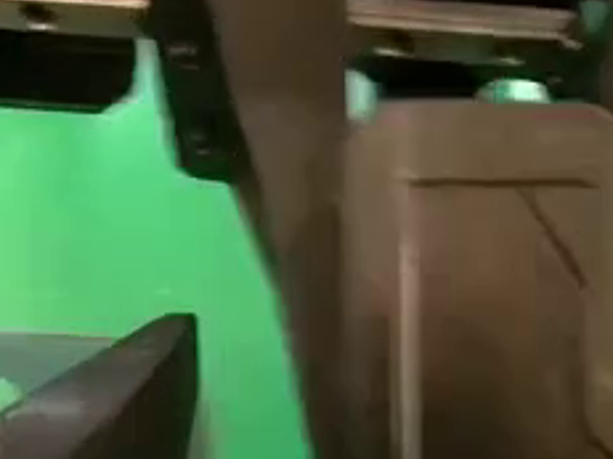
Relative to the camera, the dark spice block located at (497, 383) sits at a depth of 0.087 meters.
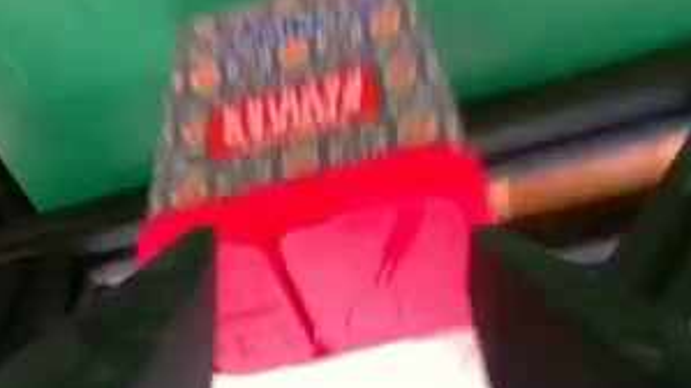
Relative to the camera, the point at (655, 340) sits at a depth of 0.078 meters.
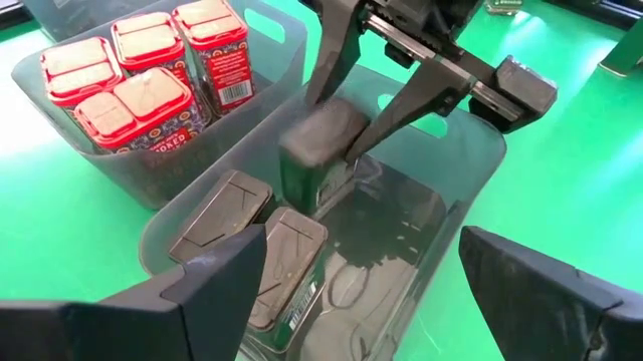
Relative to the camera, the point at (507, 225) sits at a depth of 0.259 meters.
